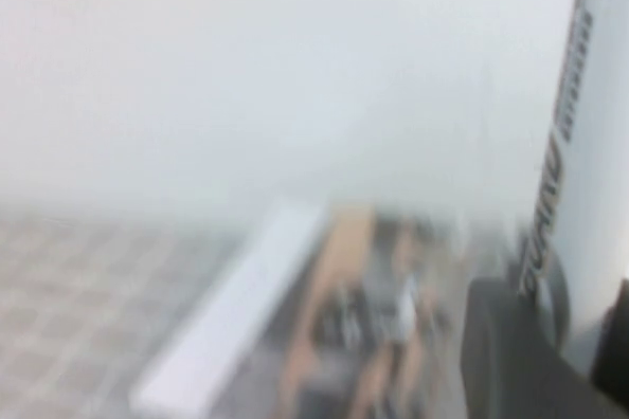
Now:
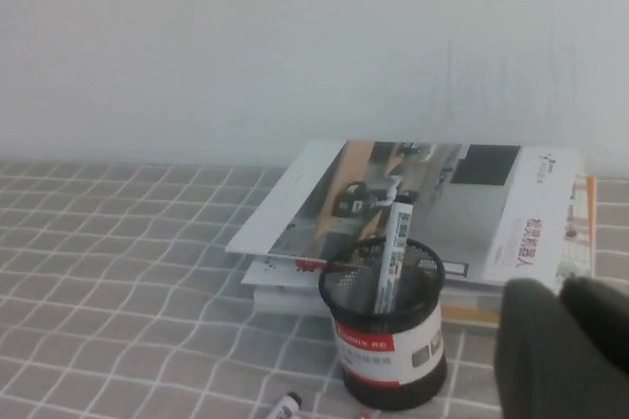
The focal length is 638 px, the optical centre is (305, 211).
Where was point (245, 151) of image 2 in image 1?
[188, 217]
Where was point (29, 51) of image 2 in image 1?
out of view
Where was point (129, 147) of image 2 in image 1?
[30, 203]
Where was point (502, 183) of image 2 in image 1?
hidden
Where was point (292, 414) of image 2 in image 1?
out of view
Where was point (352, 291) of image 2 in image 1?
out of view
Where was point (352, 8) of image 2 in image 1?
[349, 23]
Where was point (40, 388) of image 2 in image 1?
out of view
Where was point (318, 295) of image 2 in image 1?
out of view
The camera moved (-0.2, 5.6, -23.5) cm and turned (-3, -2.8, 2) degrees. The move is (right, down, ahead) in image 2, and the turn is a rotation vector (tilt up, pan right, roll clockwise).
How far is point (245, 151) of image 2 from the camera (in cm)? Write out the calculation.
Same point in image 1: (188, 217)
Lens distortion: small
With the camera's turn undone = (188, 217) rotated by (3, 2.8, -2) degrees = (220, 187)
Shift in y = 187 - 151 = 36 px
Pixels from centre = 187 - 211 = -24 px
Depth = (focal length * move down - pixels from centre * move ahead) / shift = (638 * 5.6 - (-24) * (-23.5)) / 36 = (3572.8 - 564) / 36 = 3008.8 / 36 = 83.6 cm
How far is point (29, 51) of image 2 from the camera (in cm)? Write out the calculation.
Same point in image 1: out of view, so can't triangulate
Depth ≈ 86.4 cm
